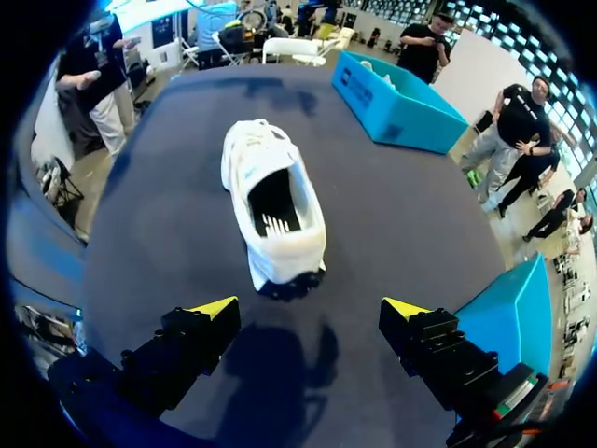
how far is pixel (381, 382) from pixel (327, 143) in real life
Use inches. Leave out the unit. 17.3
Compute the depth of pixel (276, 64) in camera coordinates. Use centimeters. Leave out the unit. 60.5
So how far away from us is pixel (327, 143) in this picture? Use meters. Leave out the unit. 0.383
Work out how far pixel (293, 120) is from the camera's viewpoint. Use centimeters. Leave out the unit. 40.3
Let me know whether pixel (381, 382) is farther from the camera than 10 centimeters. yes
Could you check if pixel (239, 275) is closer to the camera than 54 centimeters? yes
